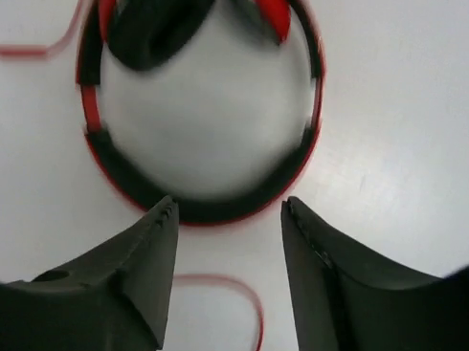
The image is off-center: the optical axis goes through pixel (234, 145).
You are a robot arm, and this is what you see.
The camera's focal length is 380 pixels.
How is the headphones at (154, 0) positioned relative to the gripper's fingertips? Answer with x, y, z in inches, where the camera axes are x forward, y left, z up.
[3.2, 1.8, 4.4]
